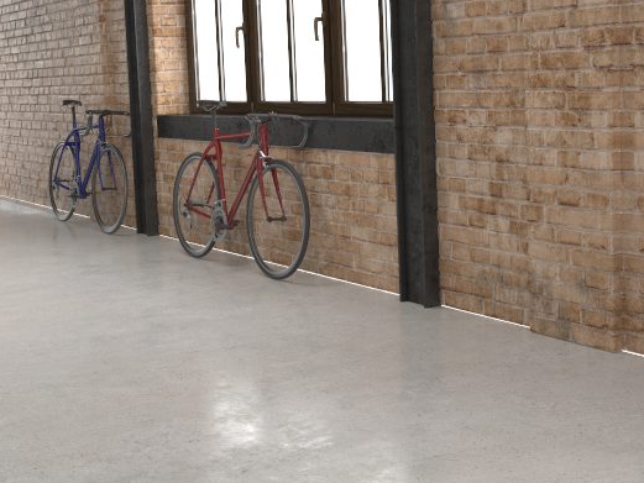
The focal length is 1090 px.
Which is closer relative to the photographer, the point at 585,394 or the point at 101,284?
the point at 585,394

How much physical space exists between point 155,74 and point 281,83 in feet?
4.66

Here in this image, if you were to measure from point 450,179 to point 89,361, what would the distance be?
6.25 feet

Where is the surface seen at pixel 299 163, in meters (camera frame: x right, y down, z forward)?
(-0.13, -0.46, 6.49)

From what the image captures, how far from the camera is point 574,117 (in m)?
4.49

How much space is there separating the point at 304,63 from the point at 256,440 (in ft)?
12.0

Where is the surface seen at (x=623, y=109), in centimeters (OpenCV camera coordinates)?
(120, -53, 435)

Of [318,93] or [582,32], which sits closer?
[582,32]

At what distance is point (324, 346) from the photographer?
479 centimetres

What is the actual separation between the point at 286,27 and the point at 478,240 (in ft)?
7.98

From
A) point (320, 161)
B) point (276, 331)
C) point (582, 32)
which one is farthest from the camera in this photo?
point (320, 161)

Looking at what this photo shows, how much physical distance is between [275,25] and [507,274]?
9.20ft

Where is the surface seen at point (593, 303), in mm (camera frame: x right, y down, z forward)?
(1121, 253, 4541)

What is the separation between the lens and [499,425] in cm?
366

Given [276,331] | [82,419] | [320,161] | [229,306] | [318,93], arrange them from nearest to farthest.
[82,419]
[276,331]
[229,306]
[320,161]
[318,93]

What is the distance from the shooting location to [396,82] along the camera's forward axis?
17.9 ft

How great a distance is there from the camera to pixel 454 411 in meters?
3.82

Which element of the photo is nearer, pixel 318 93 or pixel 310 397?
pixel 310 397

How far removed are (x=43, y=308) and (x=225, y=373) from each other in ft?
5.87

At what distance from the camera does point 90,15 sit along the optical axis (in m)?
8.91

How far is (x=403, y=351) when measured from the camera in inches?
183

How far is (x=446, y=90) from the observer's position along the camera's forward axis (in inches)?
207

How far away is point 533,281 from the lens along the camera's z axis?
4827 mm
